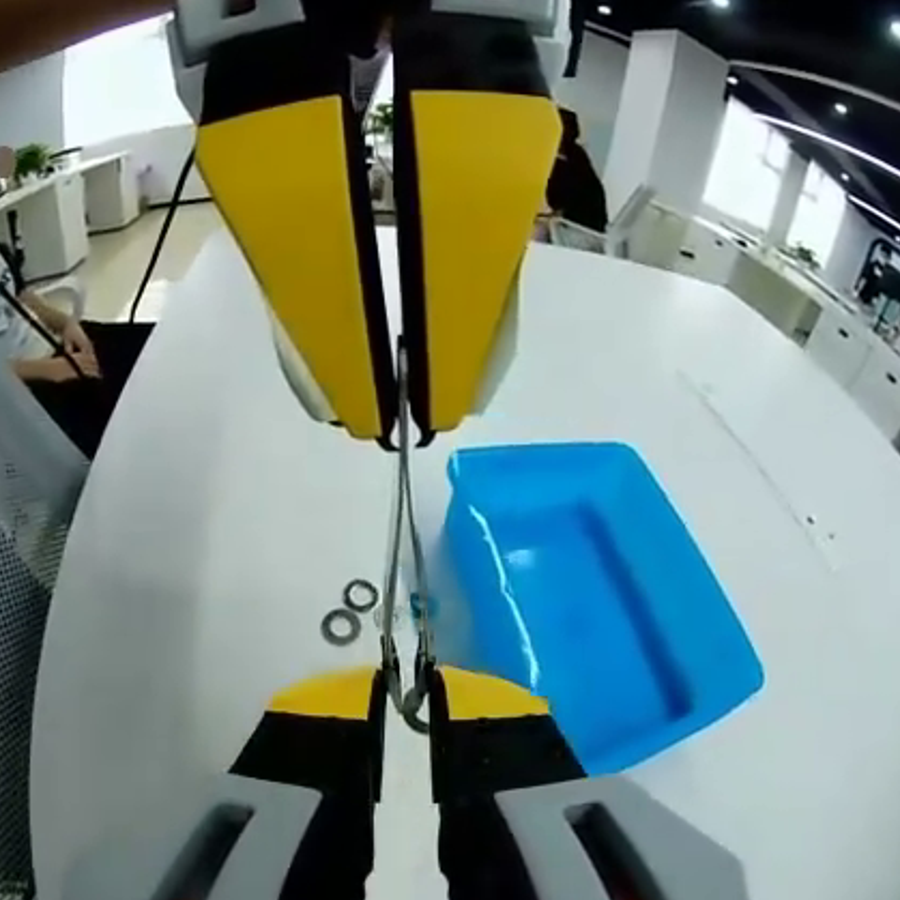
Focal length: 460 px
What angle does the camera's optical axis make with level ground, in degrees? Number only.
41

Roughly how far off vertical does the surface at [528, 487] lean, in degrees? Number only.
3

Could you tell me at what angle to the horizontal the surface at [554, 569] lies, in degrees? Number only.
1

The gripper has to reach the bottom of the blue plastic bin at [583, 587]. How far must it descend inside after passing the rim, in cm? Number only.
5.1

